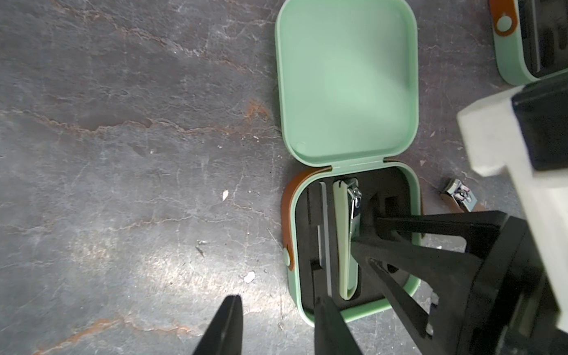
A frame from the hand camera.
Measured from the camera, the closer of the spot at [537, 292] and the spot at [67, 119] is the spot at [537, 292].
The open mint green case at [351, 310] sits 8.7 in from the camera.
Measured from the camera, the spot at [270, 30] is 7.1 in away.
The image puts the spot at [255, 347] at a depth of 8.3 in.
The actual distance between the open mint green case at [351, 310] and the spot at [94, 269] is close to 7.1 in.
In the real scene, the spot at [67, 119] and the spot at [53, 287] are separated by 3.7 in, point to point.
